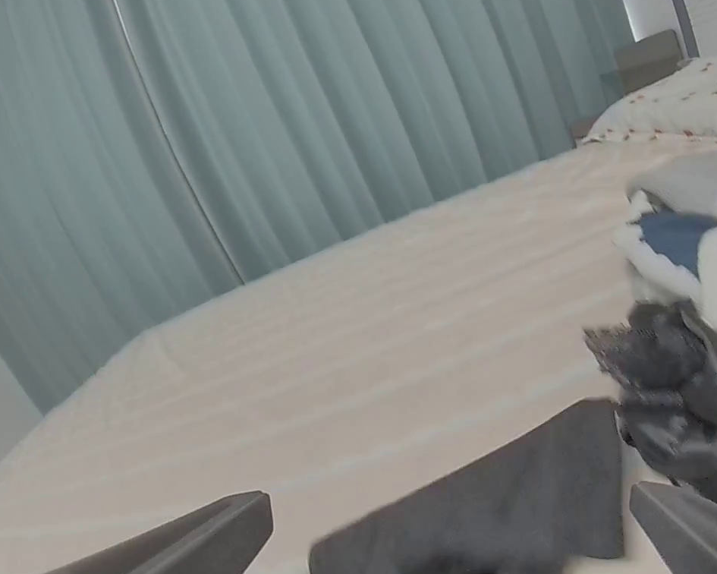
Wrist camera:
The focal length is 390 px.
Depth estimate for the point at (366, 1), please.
114.7 cm.
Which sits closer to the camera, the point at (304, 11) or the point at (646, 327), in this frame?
The point at (646, 327).
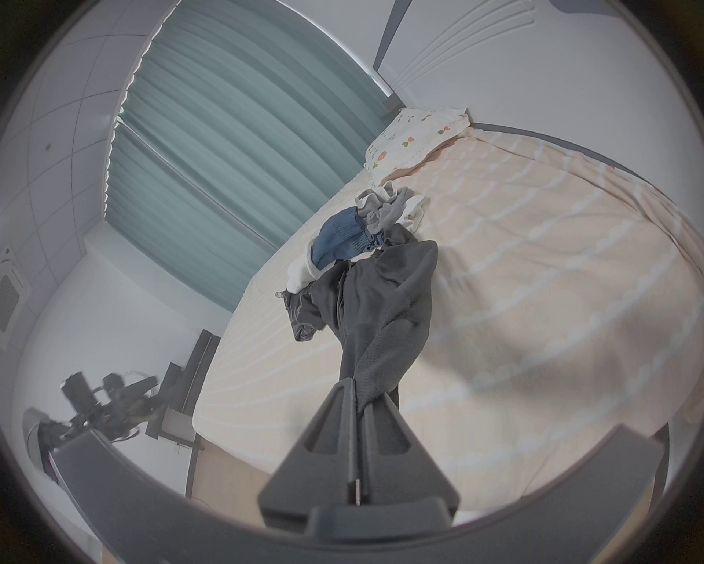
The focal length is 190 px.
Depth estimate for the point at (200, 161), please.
126.1 cm.
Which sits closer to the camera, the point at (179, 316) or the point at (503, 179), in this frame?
The point at (503, 179).
